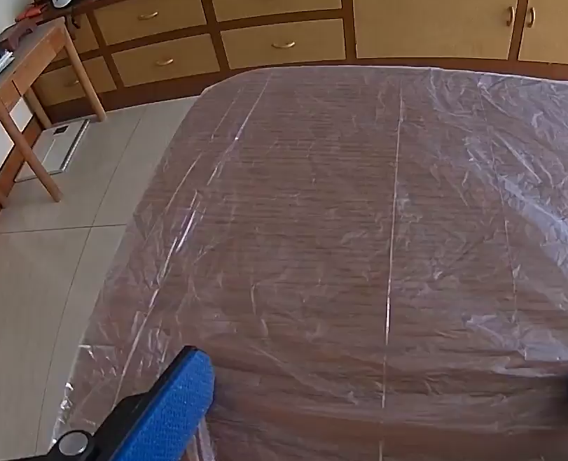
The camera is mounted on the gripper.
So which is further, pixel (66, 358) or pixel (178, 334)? Pixel (66, 358)
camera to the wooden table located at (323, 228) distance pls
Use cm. 14.0 cm
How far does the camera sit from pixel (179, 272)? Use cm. 14.1 cm
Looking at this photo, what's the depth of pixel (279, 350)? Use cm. 11.8 cm
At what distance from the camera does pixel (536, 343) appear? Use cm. 10.1 cm
